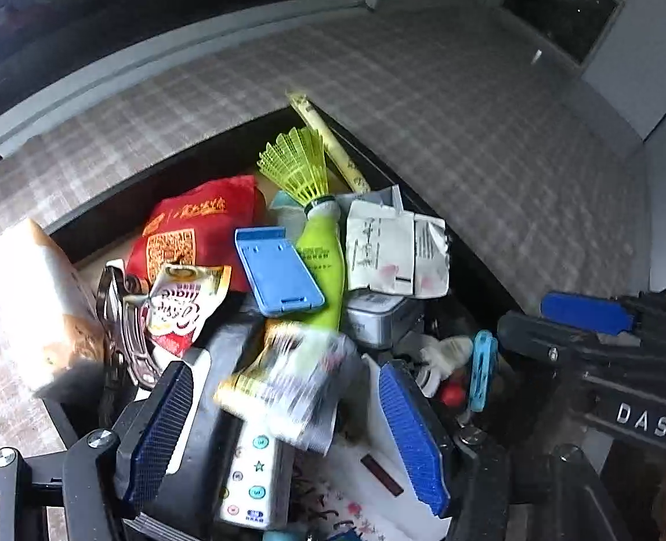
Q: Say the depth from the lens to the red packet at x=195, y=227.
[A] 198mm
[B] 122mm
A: A
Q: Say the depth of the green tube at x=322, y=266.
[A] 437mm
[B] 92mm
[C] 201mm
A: C
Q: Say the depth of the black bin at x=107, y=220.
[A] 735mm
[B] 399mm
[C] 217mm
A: C
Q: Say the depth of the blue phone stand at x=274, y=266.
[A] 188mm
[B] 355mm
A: A
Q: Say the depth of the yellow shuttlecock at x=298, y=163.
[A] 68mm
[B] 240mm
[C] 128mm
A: B
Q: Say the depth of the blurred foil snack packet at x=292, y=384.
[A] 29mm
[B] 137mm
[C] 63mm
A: B
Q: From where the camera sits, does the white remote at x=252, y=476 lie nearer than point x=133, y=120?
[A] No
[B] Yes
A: B
